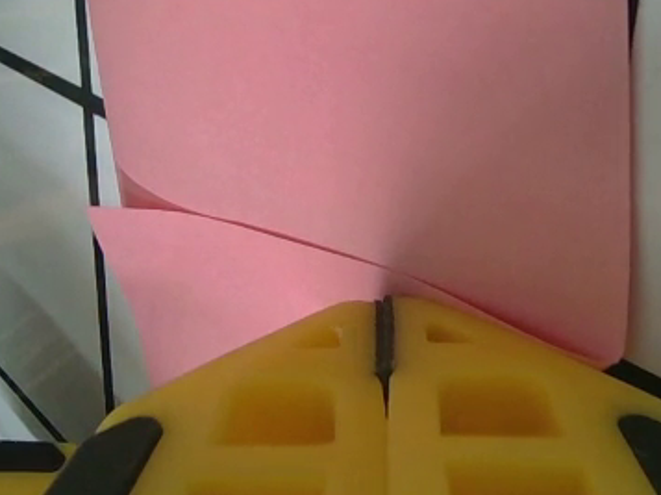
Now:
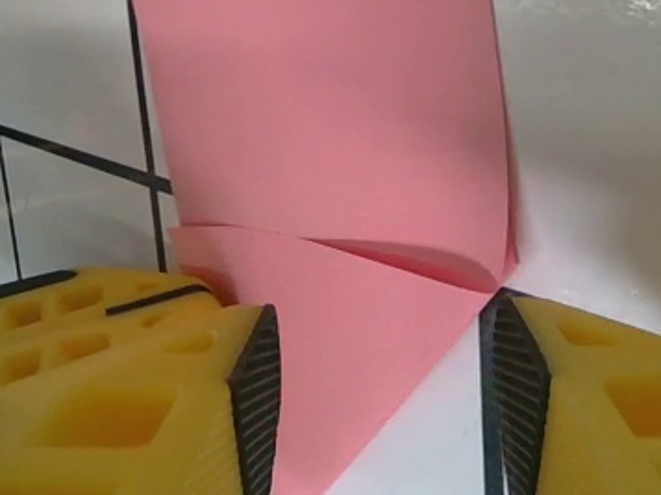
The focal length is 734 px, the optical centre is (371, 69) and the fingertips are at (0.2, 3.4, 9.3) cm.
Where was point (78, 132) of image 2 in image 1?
out of view
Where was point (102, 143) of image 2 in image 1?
[24, 42]
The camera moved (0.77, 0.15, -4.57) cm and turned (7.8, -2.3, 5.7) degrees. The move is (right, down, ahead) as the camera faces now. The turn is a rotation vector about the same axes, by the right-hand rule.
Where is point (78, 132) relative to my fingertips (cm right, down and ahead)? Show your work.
Match in image 1: out of view, so can't triangulate
Estimated depth ~ 20.8 cm
Right of the camera = (x - centre x) * depth / focal length = (78 - 371) * 20.8 / 734 = -8.3 cm
Down from the camera = (y - centre y) * depth / focal length = (132 - 69) * 20.8 / 734 = 1.8 cm
From the fingertips = (right, down, depth) - fingertips = (-8.3, 1.8, 20.8) - (0.2, 3.4, 9.3) = (-8.5, -1.6, 11.5) cm
Between the fingers? no
